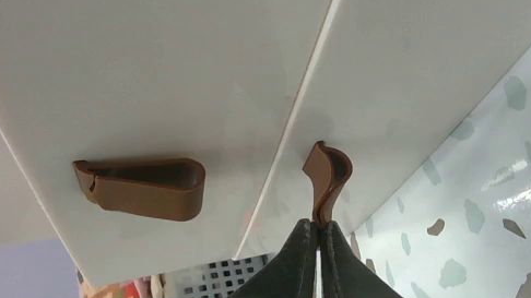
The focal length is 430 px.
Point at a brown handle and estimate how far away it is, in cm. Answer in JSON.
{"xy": [163, 189], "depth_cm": 12.9}
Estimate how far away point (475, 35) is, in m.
0.13
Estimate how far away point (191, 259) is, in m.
0.23
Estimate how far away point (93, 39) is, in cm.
8.6
